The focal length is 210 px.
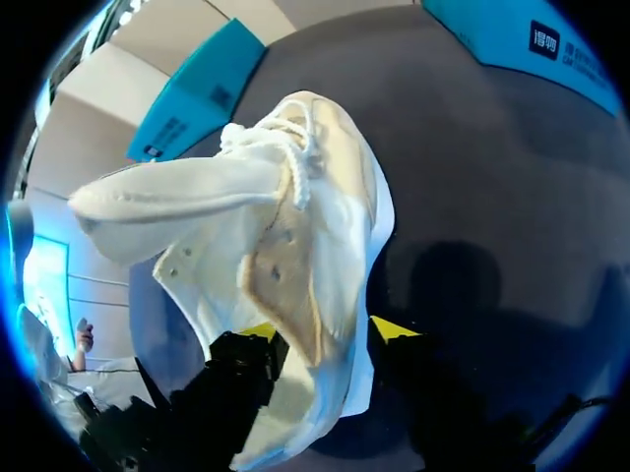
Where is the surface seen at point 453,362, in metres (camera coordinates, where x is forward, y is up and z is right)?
(0.116, -0.090, 0.094)

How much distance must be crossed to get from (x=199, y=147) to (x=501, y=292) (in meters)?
0.51

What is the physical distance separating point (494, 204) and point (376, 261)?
4.26 inches

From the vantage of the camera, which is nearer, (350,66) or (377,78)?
(377,78)

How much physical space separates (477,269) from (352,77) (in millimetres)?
256

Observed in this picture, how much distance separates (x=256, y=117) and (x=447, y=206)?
11.31 inches

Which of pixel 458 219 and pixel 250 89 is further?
pixel 250 89

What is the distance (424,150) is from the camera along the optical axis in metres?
0.15

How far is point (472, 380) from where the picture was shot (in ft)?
0.34

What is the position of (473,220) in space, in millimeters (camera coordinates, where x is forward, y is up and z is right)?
(128, 16, 110)

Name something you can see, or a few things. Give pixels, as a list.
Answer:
- white fabric shoe [296, 217]

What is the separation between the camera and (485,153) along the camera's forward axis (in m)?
0.13

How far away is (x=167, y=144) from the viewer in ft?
1.08

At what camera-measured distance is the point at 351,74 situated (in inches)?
8.02

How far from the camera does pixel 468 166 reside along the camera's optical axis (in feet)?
0.44

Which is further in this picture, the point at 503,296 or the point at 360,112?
the point at 360,112

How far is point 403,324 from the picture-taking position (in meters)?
0.14

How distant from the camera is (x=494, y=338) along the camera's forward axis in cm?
10.5
